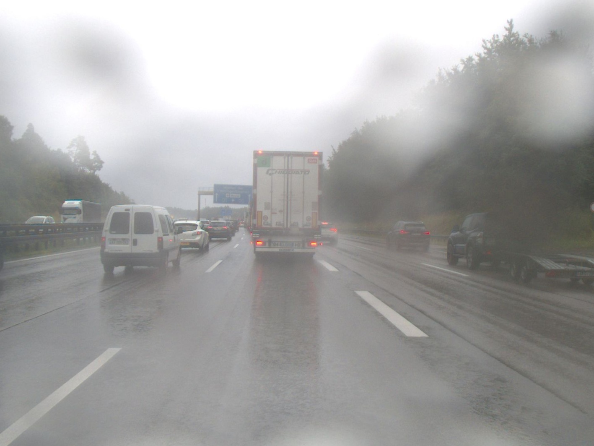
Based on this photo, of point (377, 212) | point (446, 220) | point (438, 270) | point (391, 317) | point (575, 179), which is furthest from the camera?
point (446, 220)

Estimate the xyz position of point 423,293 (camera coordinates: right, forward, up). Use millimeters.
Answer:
(2739, 14730, -1447)

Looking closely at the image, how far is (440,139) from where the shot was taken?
79283 mm

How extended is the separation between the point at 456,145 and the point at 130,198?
54696 millimetres

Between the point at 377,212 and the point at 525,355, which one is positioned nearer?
the point at 525,355

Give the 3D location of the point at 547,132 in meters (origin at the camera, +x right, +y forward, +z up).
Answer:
(16.95, 45.78, 5.83)

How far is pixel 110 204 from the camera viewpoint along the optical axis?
18.6 m

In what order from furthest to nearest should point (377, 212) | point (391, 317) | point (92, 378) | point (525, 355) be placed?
point (377, 212) → point (391, 317) → point (525, 355) → point (92, 378)

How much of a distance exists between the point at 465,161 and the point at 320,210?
44212mm

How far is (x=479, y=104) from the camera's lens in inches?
2525

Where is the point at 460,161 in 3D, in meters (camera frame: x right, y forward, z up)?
(16.50, 68.30, 5.91)

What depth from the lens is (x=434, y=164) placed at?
7740 centimetres

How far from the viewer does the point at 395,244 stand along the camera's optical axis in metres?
37.0

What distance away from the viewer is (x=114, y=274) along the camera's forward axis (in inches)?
730

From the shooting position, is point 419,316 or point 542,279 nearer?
point 419,316

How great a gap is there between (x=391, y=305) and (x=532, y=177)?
38.4m

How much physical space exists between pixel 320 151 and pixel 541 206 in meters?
29.0

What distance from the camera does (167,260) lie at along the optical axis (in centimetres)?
1913

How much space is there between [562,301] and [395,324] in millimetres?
7381

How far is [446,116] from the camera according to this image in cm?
7022

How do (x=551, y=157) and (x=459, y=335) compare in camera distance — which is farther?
(x=551, y=157)

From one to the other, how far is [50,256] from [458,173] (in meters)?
56.8

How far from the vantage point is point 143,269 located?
732 inches
